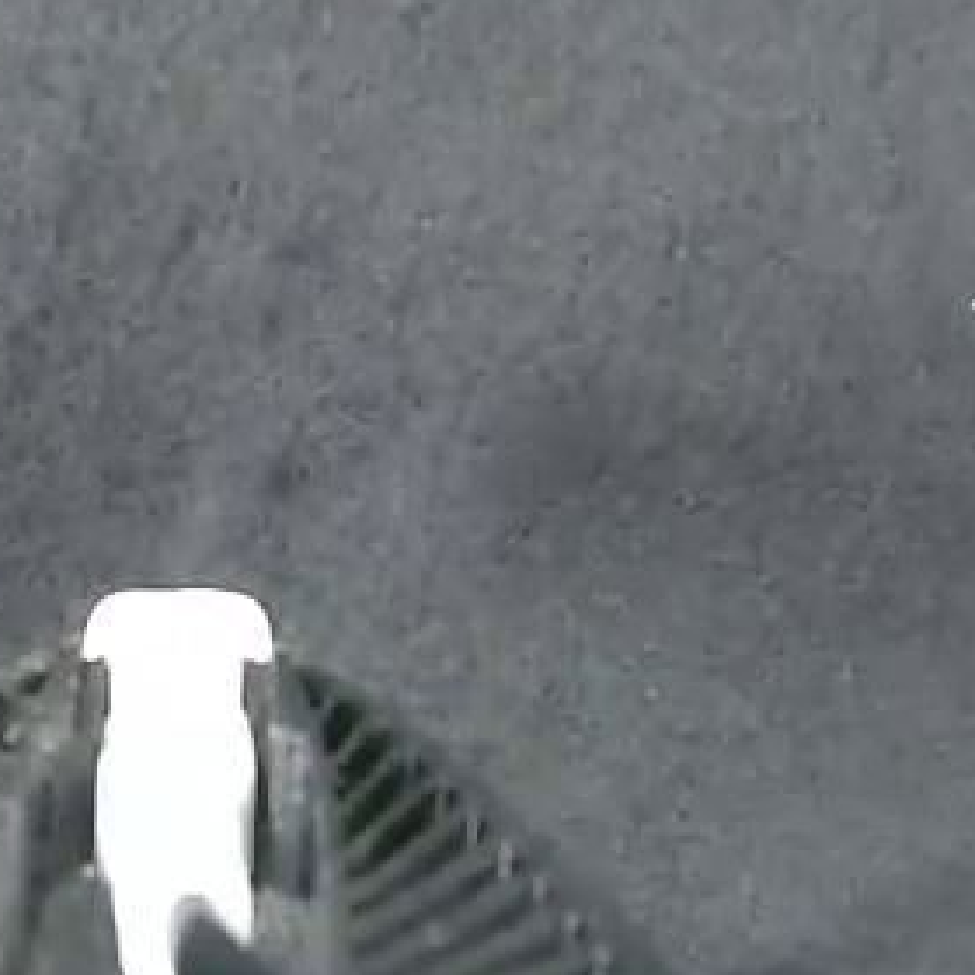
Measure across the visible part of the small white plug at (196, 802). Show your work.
Real span: about 1.2 cm
Endpoints: (95, 802), (255, 802)
Span in the image = 255 - 95 = 160 px
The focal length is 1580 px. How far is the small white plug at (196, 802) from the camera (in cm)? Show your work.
Depth = focal length * real span / span in the image = 1580 * 1.2 / 160 = 11.8 cm
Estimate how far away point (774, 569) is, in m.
0.181
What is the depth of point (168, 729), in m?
0.119
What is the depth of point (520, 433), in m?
0.180
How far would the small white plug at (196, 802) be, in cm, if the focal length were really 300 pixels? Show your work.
Depth = focal length * real span / span in the image = 300 * 1.2 / 160 = 2.2 cm
